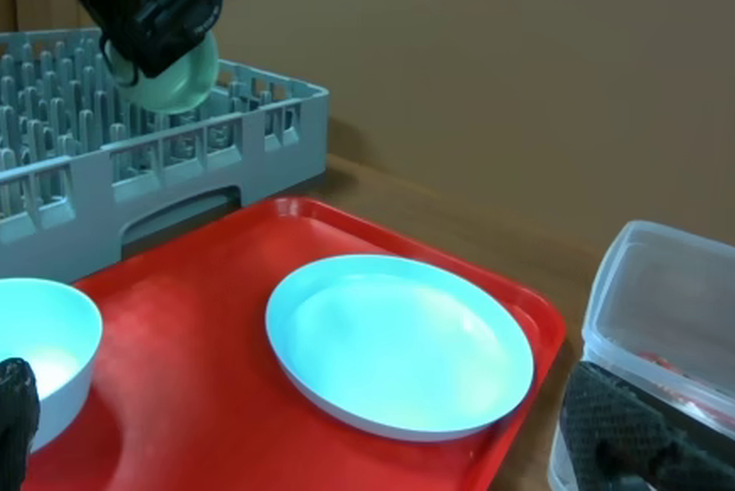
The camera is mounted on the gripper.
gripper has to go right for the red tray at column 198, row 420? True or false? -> False.
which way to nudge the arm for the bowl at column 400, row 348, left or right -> Confirmed: right.
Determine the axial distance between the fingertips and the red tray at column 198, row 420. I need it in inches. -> Roughly 6 inches ahead of the tips.
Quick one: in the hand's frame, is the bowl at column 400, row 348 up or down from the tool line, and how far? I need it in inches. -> The gripper's vertical error to the bowl at column 400, row 348, expressed in its own frame, is 8 inches down.
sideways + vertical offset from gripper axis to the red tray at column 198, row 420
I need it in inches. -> It's 2 inches to the left and 7 inches down in the gripper's frame.
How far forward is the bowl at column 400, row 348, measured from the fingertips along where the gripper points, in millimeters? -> 234 millimeters.
